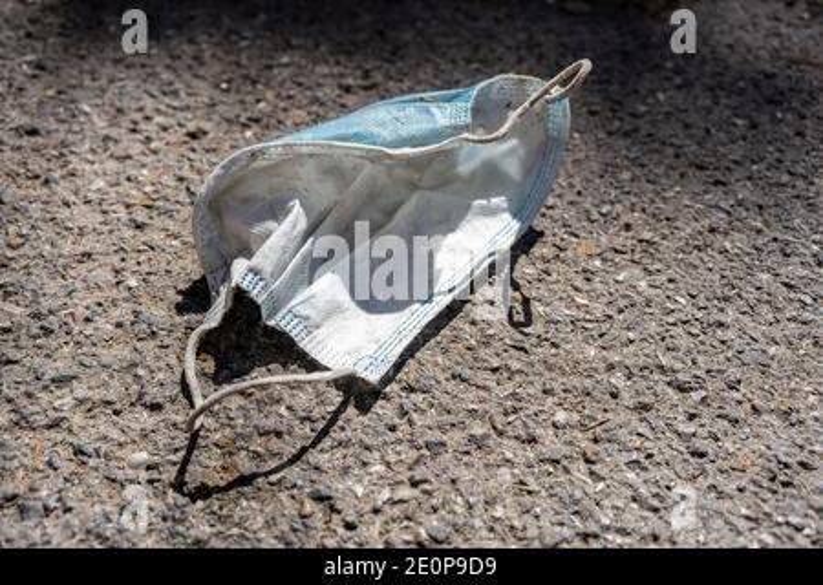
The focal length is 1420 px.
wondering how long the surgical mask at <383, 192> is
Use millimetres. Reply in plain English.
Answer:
197mm end to end.
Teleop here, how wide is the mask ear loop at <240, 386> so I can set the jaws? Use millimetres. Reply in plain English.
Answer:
I'd say 65mm.
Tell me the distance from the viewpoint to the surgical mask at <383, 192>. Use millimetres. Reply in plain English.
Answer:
The depth is 587mm.
